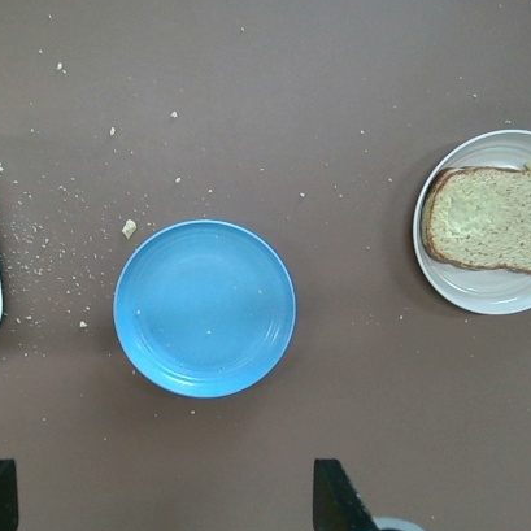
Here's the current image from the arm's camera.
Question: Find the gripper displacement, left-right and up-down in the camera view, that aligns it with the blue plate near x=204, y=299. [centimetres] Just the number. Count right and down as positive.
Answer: (+1.6, -0.5)

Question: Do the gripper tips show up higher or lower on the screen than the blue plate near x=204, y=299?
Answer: Lower.

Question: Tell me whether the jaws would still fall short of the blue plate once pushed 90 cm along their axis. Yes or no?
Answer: No.

